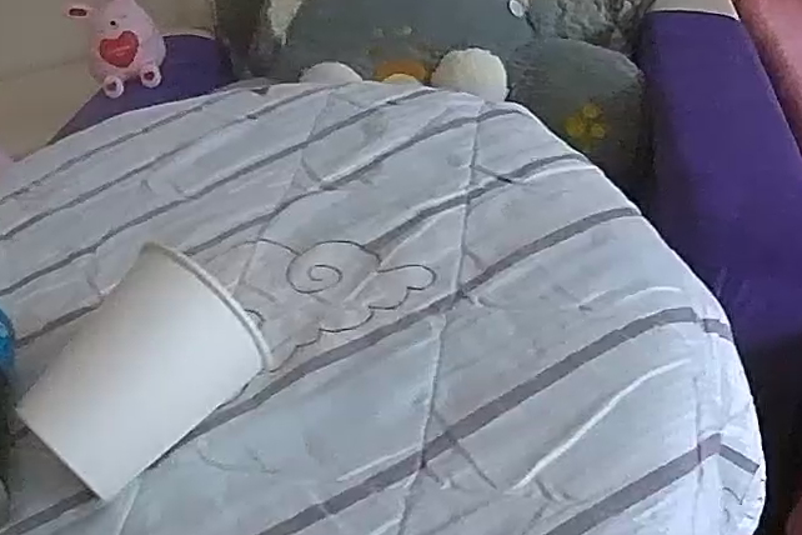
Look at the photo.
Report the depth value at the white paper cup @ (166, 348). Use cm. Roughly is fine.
28 cm
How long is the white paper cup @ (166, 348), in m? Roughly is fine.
0.09 m
